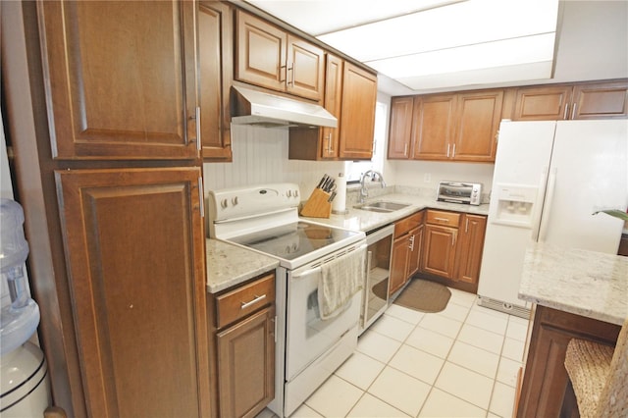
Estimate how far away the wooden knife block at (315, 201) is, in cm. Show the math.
Endpoints: (300, 211), (331, 211)
Actual span ≈ 24.5 cm
Span in the image = 331 − 300 = 31 px
Focal length ≈ 310 px
Depth = focal length × actual span ÷ span in the image = 310 × 24.5 ÷ 31 = 245.0 cm
